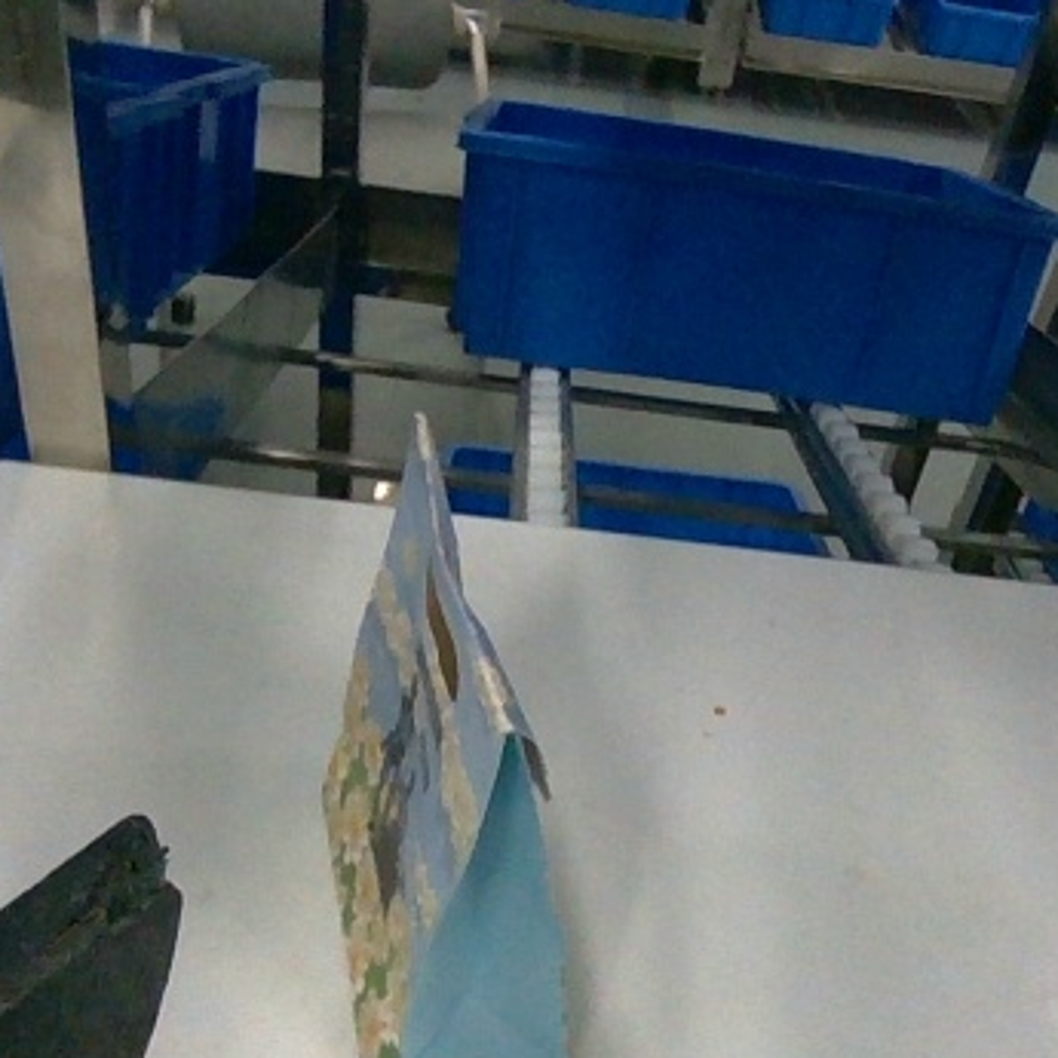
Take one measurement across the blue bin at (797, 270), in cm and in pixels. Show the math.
Real span ≈ 43.9 cm
Edges: (464, 224), (1029, 303)
Span in pixels = √((1029 − 464)² + (303 − 224)²) = 570 px
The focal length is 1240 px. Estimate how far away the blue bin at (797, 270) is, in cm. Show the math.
Depth = focal length × real span / span in pixels = 1240 × 43.9 / 570 = 95.5 cm
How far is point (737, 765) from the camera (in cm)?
46.8
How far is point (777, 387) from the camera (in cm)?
98.5
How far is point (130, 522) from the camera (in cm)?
53.3
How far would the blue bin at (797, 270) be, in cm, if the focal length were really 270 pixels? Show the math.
Depth = focal length × real span / span in pixels = 270 × 43.9 / 570 = 20.8 cm
